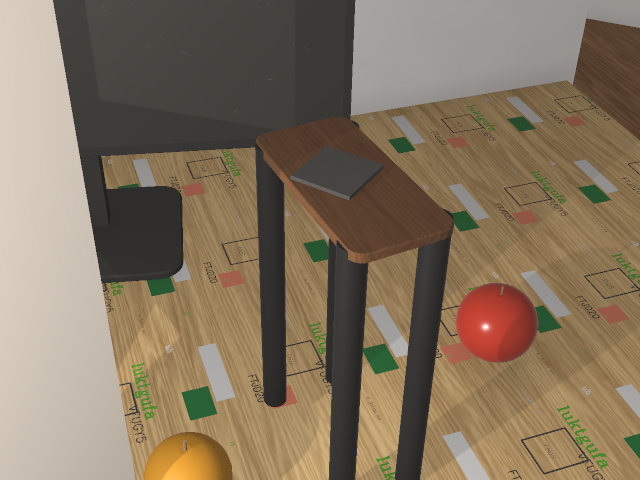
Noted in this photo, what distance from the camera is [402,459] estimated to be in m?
0.742

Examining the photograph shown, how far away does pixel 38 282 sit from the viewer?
1.727 feet

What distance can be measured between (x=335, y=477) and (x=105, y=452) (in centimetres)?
18.3

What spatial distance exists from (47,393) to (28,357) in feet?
0.117

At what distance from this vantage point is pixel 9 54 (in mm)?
445

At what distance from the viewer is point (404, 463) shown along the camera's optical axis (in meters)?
0.743

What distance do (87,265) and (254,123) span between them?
17.71 inches

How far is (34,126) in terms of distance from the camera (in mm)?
473

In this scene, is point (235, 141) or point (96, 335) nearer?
point (96, 335)

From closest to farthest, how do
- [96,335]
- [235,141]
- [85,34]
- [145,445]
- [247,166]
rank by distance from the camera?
1. [96,335]
2. [145,445]
3. [85,34]
4. [235,141]
5. [247,166]

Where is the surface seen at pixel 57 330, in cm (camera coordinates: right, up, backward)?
(-16.1, -5.5, -55.3)

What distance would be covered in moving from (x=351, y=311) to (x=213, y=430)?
26.6 cm

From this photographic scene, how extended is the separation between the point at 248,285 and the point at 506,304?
0.919 ft

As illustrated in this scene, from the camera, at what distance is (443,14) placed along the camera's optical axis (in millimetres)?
1215

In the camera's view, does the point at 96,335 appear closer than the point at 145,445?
Yes

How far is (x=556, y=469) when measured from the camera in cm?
77.8

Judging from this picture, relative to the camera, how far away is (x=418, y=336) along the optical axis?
0.656 m

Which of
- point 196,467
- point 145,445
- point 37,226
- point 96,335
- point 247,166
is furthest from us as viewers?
point 247,166

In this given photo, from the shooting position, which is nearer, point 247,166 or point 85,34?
point 85,34

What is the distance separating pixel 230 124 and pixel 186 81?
0.068 metres

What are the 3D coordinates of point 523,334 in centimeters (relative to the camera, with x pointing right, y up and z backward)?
(18.9, -8.8, -83.9)

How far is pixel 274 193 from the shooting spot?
2.252ft

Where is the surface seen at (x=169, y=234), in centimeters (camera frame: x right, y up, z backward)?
(-17.0, 0.6, -102.0)
